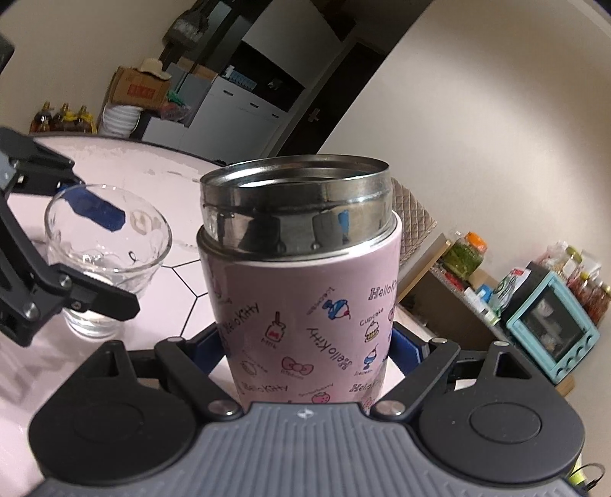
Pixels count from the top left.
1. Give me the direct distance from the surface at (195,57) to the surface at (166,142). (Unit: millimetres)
786 millimetres
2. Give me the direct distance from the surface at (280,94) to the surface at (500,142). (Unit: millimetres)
2275 millimetres
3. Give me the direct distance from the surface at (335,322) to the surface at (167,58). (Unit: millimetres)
2512 millimetres
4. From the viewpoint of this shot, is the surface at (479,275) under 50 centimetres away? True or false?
False
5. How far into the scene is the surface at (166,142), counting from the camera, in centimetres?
189.3 centimetres
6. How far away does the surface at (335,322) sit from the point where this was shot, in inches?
3.1 inches
